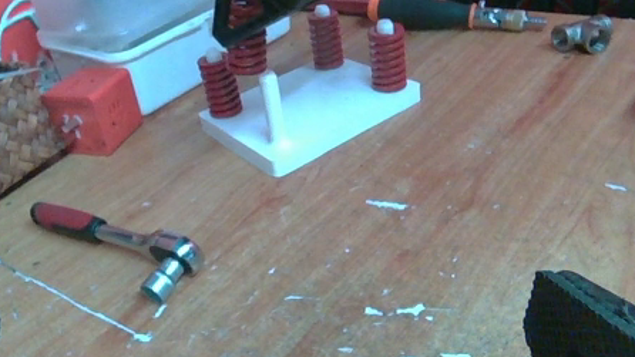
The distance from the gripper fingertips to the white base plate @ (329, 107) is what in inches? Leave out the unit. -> 15.0
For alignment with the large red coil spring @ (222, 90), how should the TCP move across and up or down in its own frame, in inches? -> left: 1.3, down: 4.8
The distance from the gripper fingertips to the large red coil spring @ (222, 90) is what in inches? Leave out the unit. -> 14.9
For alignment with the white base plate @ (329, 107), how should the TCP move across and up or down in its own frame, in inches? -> right: 2.3, down: 5.3
